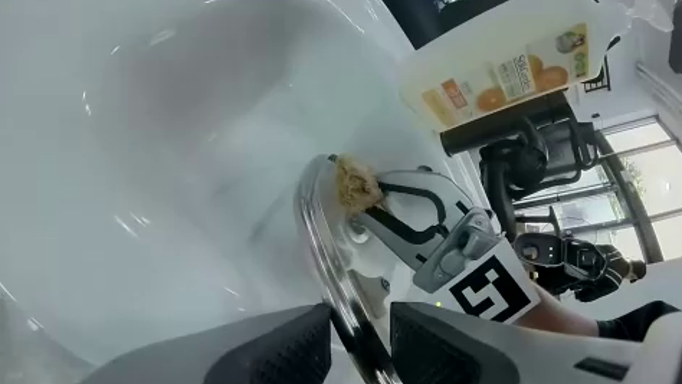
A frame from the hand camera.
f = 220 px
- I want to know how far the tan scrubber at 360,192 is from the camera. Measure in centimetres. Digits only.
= 21
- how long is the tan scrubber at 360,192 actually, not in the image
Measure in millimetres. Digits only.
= 55
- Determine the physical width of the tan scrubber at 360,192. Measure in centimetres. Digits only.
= 4
